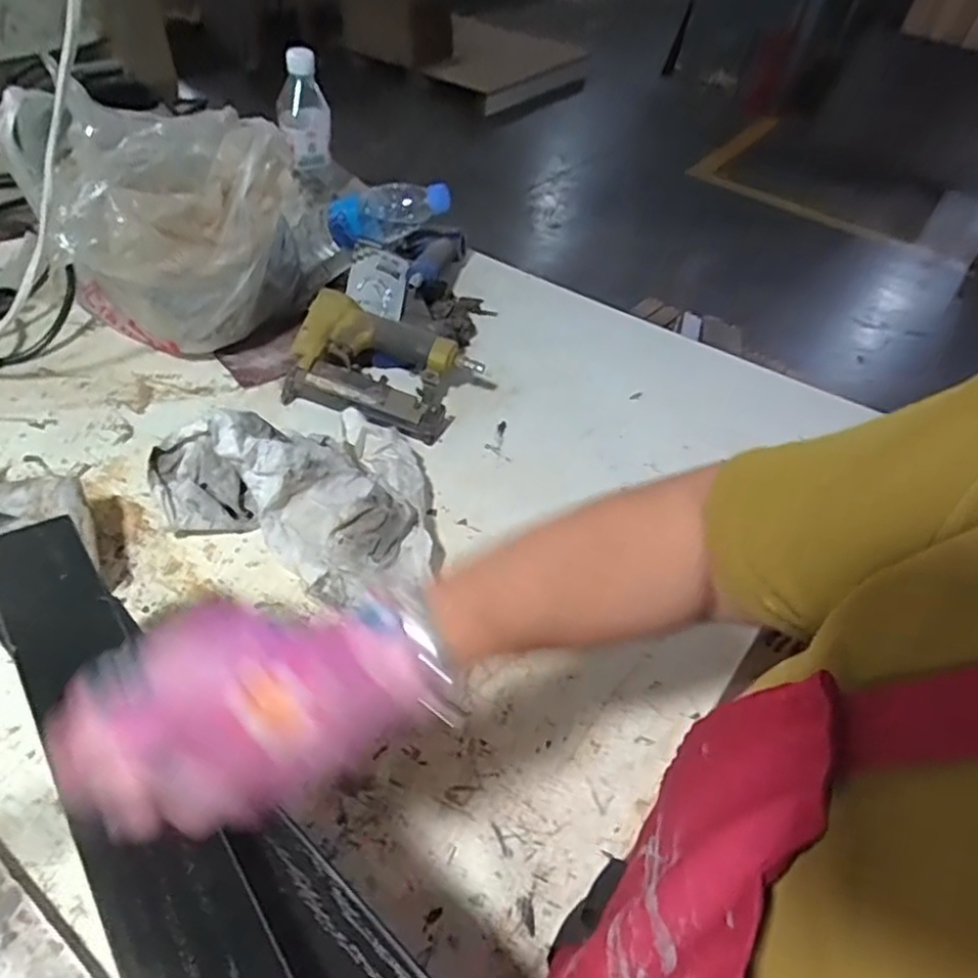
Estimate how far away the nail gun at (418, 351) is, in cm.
72.7
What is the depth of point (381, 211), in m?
0.844
